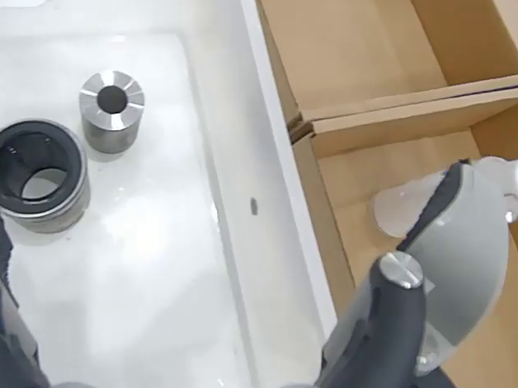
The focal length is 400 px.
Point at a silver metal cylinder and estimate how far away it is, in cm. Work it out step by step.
Position in the image: (108, 99)
Opposite edges: (81, 112), (143, 112)
Apparent span = 143 - 81 = 62 px
Real span ≈ 3.5 cm
Distance = focal length × real span / apparent span = 400 × 3.5 / 62 = 22.6 cm
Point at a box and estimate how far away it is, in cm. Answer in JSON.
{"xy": [427, 35], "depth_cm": 36.4}
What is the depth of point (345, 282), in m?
0.221
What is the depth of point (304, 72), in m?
0.323
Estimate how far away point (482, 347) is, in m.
0.288
